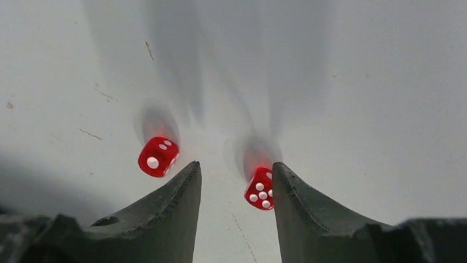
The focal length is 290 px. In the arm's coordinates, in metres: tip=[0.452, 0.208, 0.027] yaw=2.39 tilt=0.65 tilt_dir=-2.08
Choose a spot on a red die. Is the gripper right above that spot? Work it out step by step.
Red die: pixel (161, 150)
Where the gripper would land: (242, 157)
Offset right in the image ≈ -0.043 m
Offset up in the image ≈ 0.008 m
Image right, in the arm's axes = (cos(yaw), sin(yaw)) = (cos(2.39), sin(2.39)) = (-0.731, 0.683)
Image up, in the arm's axes = (-sin(yaw), cos(yaw)) = (-0.683, -0.731)
Move = offset right × image right + offset up × image up = -0.043 × (-0.731, 0.683) + 0.008 × (-0.683, -0.731) = (0.026, -0.035) m
Target = tip + move = (0.452, 0.208) + (0.026, -0.035) = (0.478, 0.173) m
Length of the move = √(0.026² + (-0.035)²) = 0.044 m
Lined up (within 0.02 m)? 0.044 ≥ 0.02, so no
